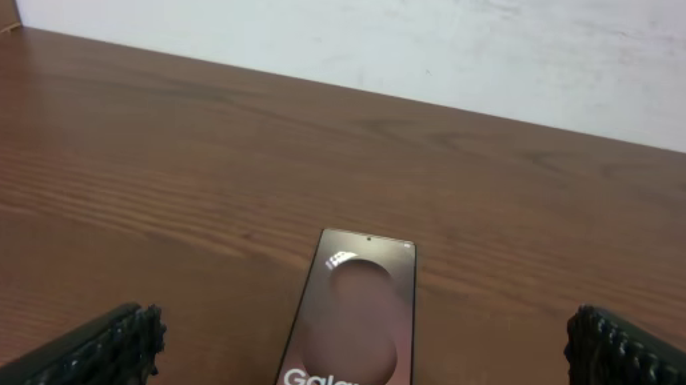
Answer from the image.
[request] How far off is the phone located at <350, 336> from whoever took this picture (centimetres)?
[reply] That's 27.0 cm.
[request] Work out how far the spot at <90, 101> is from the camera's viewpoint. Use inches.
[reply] Depth: 19.0 in.
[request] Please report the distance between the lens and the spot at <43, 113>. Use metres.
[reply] Maybe 0.451 m.
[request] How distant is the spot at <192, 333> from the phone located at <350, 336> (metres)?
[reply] Looks like 0.095 m.
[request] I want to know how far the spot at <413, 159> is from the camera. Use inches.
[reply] Estimated at 18.5 in.
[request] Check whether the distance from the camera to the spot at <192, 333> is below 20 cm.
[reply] no
